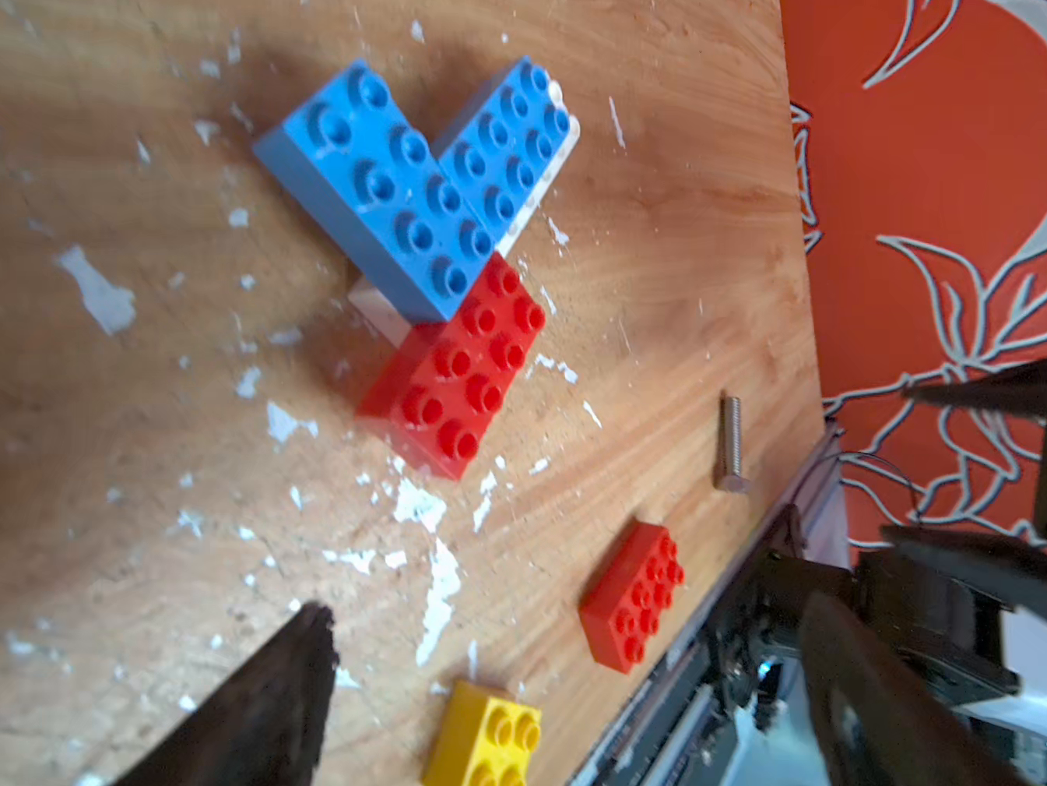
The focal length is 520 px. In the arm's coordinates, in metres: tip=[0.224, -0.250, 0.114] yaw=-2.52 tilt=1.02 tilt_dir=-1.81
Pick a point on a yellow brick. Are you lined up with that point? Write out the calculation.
Yellow brick: pixel (490, 729)
Going straight down, the gripper lands at: (299, 542)
Offset right in the picture ≈ 0.059 m
Offset up in the picture ≈ -0.066 m
Picture right, in the arm's axes = (cos(yaw), sin(yaw)) = (cos(-2.52), sin(-2.52)) = (-0.813, -0.582)
Picture up, in the arm's axes = (-sin(yaw), cos(yaw)) = (0.582, -0.813)
Move = offset right × picture right + offset up × picture up = 0.059 × (-0.813, -0.582) + (-0.066) × (0.582, -0.813) = (-0.086, 0.019) m
Target = tip + move = (0.224, -0.250) + (-0.086, 0.019) = (0.138, -0.231) m
Length of the move = √((-0.086)² + 0.019²) = 0.088 m
Lined up (within 0.02 m)? 0.088 ≥ 0.02, so no
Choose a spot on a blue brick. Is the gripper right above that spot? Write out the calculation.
Blue brick: pixel (346, 155)
Going straight down, the gripper lands at: (299, 542)
Offset right in the picture ≈ -0.012 m (measured parallel to the ground, though from here the point appears right of the landing spot)
Offset up in the picture ≈ 0.096 m
Picture right, in the arm's axes = (cos(yaw), sin(yaw)) = (cos(-2.52), sin(-2.52)) = (-0.813, -0.582)
Picture up, in the arm's axes = (-sin(yaw), cos(yaw)) = (0.582, -0.813)
Move = offset right × picture right + offset up × picture up = -0.012 × (-0.813, -0.582) + 0.096 × (0.582, -0.813) = (0.066, -0.071) m
Target = tip + move = (0.224, -0.250) + (0.066, -0.071) = (0.290, -0.321) m
Length of the move = √(0.066² + (-0.071)²) = 0.097 m
Lined up (within 0.02 m)? 0.097 ≥ 0.02, so no
